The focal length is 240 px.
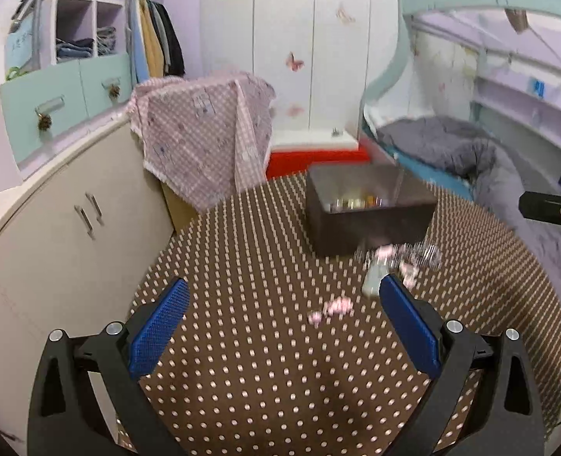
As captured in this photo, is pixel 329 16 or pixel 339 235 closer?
pixel 339 235

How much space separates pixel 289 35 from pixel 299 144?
76.8 centimetres

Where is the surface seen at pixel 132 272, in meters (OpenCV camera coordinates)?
(-0.593, 0.186, 0.820)

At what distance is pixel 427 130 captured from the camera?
47.47 inches

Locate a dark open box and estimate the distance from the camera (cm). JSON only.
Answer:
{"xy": [365, 211], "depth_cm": 22.4}

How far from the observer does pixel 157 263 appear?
0.26m

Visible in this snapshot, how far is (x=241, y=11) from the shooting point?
41.32 inches

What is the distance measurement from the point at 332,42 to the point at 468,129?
1.10 m

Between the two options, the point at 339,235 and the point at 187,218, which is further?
the point at 187,218

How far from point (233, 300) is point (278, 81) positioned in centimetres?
157.9

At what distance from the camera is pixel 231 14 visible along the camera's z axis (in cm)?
105.7

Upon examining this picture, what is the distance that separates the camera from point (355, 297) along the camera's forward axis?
0.22 meters

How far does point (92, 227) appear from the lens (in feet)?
1.92

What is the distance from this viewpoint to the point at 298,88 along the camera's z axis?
1435mm

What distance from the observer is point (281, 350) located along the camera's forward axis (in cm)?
18.2

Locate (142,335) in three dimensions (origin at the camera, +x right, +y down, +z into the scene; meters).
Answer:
(-0.047, 0.038, 0.067)

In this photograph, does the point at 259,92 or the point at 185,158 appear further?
the point at 259,92

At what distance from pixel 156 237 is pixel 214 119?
2.031 ft
